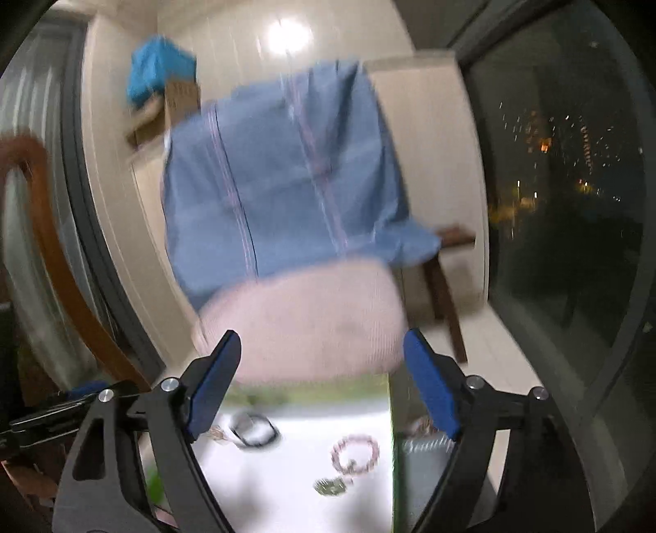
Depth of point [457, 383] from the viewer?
It's 7.8 cm away.

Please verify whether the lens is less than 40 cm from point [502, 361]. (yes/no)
No

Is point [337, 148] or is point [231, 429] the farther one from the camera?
Point [337, 148] is the more distant one.

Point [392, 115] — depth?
Approximately 76.4 cm.

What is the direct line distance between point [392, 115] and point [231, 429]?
They're about 98.3 cm apart.

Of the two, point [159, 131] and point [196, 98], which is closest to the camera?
Point [159, 131] is closer to the camera.

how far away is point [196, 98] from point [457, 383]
~166.5 cm

